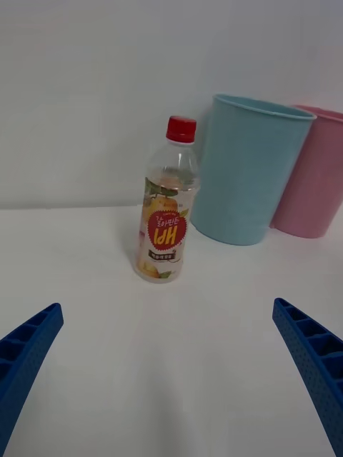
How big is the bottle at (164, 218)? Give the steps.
True size ≈ 20.9 cm
Endpoints: (152, 281), (184, 118)
Size in the image = √((184 − 152)² + (281 − 118)²) = 166 px
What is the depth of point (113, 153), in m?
0.499
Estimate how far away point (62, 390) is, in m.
0.237
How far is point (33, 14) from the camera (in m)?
0.370
